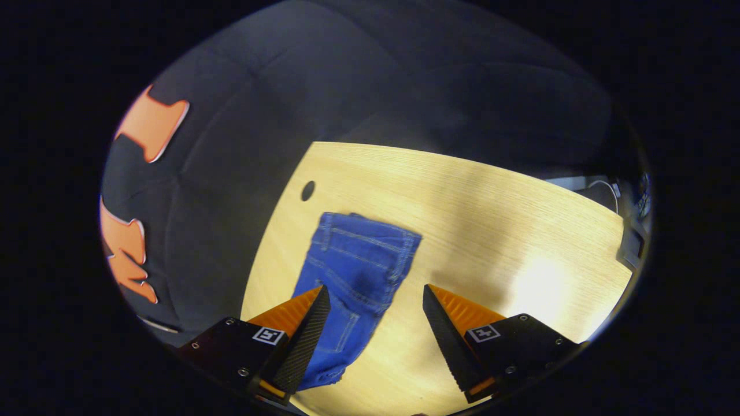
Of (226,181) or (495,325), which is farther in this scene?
(226,181)

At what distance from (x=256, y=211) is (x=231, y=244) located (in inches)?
3.84

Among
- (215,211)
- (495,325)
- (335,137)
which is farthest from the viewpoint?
(335,137)

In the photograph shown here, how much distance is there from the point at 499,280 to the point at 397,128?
1.541 feet

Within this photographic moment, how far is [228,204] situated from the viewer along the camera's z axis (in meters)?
0.266

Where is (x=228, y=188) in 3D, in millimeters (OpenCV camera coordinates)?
(-259, -49, 258)

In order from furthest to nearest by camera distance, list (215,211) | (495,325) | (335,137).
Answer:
(335,137) → (215,211) → (495,325)

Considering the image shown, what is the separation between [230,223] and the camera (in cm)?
27.9

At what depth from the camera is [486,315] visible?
0.072 metres

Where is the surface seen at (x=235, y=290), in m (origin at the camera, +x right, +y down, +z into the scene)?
(-0.336, 0.219, 0.323)

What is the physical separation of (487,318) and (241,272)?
1.492 feet

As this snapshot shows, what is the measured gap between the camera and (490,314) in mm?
71

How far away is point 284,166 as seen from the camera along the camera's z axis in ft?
1.111

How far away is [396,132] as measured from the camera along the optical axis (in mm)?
457

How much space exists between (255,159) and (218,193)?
101mm

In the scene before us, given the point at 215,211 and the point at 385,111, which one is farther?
the point at 385,111

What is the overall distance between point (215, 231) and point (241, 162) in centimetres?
15.6

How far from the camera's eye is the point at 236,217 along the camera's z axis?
286 mm

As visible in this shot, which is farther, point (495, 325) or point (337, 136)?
point (337, 136)

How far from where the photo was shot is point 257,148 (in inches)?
11.11

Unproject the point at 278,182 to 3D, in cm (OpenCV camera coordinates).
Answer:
(-18.9, -7.1, 34.1)

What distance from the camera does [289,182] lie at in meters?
0.357

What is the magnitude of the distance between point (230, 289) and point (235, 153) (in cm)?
35.3
